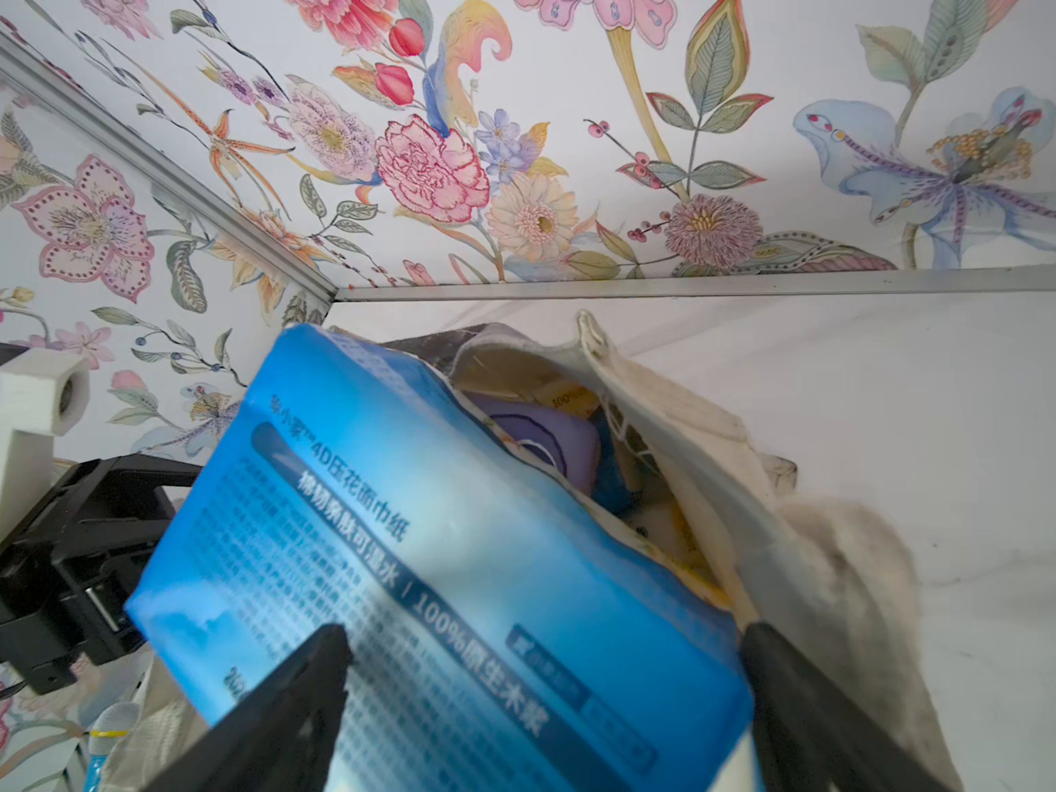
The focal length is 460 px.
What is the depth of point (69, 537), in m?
0.211
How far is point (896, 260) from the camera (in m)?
0.384
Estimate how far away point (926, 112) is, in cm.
29.8
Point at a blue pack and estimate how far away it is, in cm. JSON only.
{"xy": [550, 689], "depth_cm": 8.5}
